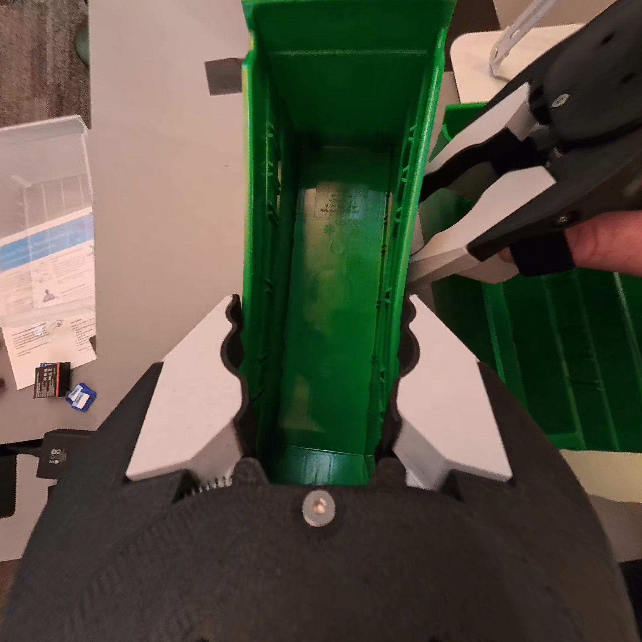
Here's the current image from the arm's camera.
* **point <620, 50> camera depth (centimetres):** 10.3
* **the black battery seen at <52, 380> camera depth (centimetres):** 44.4
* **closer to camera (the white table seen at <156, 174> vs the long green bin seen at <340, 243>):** long green bin
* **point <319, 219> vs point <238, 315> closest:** point <238, 315>
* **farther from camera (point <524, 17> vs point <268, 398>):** point <524, 17>
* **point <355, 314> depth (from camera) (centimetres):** 21.4
